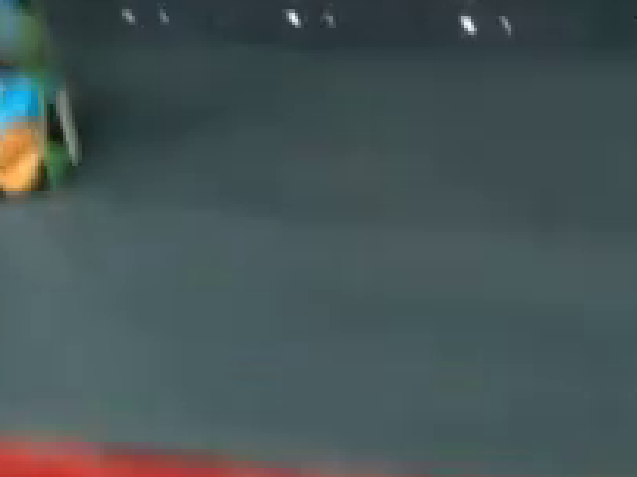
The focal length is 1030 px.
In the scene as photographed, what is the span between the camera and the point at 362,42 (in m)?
0.597

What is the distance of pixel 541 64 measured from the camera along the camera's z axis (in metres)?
0.571

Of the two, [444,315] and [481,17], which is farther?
[481,17]

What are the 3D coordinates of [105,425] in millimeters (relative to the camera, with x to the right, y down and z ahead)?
(-82, 72, 394)

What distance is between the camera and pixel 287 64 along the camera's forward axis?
58.4cm

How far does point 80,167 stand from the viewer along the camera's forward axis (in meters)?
0.522

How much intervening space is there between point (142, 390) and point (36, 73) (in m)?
0.153

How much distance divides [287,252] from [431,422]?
0.114m

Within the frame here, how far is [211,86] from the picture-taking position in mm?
571

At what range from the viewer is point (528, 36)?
0.579 meters

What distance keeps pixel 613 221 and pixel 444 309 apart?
0.095m

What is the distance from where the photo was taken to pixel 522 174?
499 mm

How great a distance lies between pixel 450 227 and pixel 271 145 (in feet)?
0.354

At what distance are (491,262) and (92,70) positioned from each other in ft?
0.879

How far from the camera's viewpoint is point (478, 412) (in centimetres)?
39.0

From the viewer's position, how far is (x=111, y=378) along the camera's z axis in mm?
414

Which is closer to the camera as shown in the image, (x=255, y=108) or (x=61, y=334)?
(x=61, y=334)

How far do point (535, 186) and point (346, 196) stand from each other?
0.289 ft

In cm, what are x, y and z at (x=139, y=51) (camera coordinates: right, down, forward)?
(-10.4, -10.8, 60.3)

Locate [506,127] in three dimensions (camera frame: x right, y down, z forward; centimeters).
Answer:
(9.5, -5.6, 52.9)
